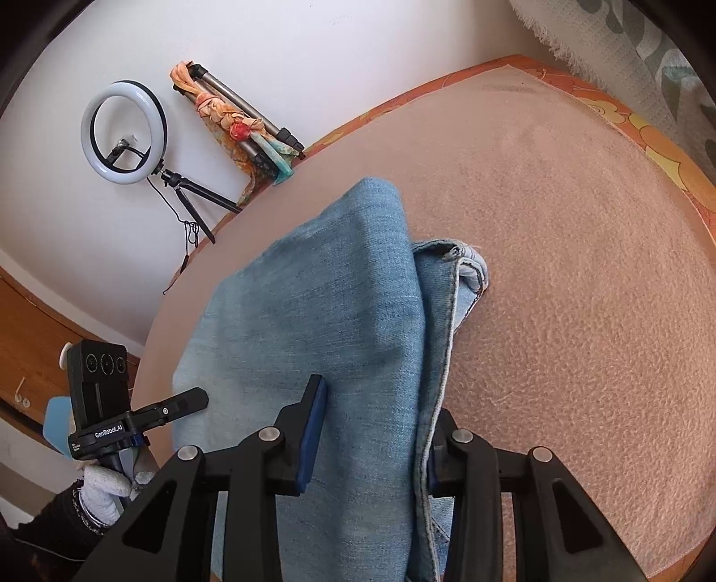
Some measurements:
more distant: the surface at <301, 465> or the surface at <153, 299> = surface at <153, 299>
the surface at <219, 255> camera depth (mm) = 452
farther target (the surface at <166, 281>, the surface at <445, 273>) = surface at <166, 281>
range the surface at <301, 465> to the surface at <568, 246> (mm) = 154
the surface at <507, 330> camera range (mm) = 117
